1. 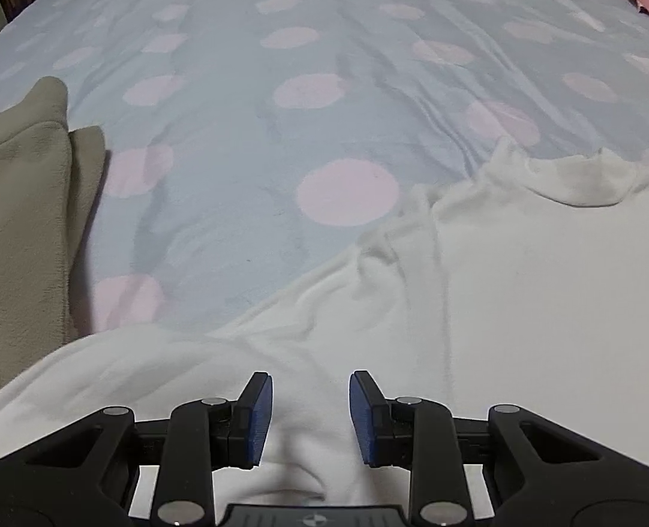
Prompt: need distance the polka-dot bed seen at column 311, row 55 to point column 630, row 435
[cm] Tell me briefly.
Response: Roughly 46.3 cm.

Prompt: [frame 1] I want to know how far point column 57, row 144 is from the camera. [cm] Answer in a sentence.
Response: That's 28.6 cm.

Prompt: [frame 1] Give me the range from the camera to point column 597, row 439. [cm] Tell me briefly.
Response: Looks like 19.3 cm.

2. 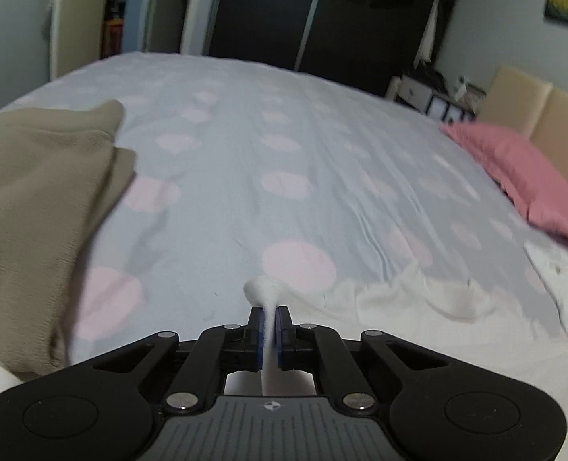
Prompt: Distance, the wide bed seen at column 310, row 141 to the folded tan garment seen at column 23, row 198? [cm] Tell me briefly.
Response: Somewhere around 48.9 cm.

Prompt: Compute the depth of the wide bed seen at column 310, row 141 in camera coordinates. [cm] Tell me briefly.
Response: Estimated at 55.9 cm.

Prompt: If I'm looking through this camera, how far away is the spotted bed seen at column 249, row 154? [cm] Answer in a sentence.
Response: I'd say 45.0 cm.

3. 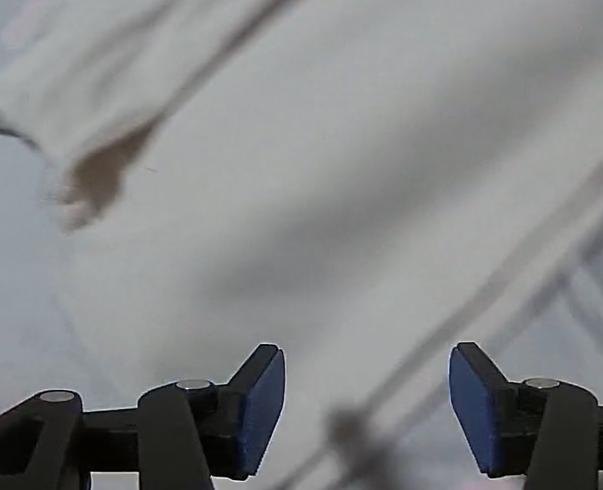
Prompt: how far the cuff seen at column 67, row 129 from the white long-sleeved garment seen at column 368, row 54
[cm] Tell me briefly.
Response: Best guess: 14.3 cm.

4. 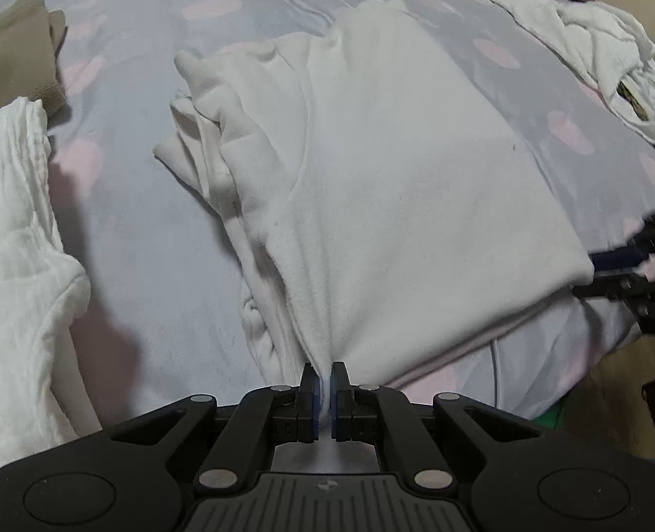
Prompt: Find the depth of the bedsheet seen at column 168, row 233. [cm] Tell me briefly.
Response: Roughly 21.0 cm from the viewpoint.

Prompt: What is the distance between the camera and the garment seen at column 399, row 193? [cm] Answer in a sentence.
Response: The garment seen at column 399, row 193 sits about 18.8 cm away.

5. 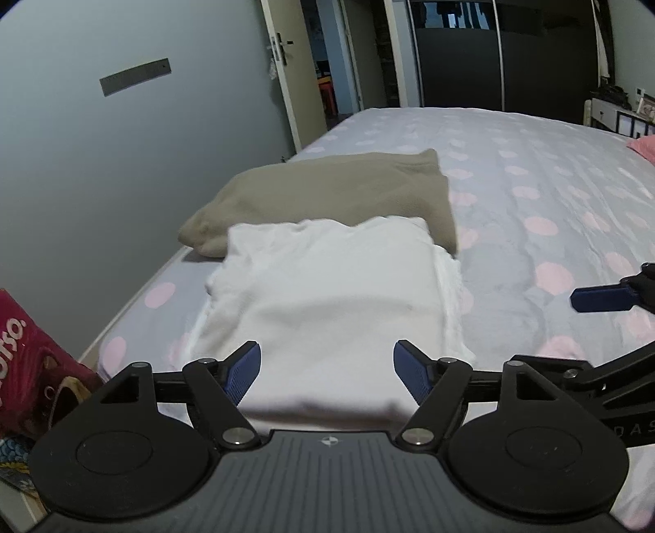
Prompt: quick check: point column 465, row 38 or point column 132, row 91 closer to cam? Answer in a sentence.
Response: It's point column 132, row 91.

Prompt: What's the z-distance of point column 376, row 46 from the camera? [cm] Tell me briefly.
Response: Somewhere near 330.1 cm.

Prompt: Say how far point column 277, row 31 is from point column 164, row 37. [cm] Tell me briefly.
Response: Approximately 82.6 cm.

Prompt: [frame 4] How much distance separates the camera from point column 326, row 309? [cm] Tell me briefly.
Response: Looks like 15.6 cm.

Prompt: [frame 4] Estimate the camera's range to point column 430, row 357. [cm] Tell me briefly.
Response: Depth: 17.5 cm.

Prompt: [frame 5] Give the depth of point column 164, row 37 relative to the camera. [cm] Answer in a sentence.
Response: The depth is 102.6 cm.

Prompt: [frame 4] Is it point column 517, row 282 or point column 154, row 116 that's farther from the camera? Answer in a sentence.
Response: It would be point column 154, row 116.

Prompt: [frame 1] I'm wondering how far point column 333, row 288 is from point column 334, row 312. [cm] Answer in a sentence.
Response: I get 1.6 cm.

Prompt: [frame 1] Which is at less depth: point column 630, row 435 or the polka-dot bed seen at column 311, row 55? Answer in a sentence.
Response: It's point column 630, row 435.

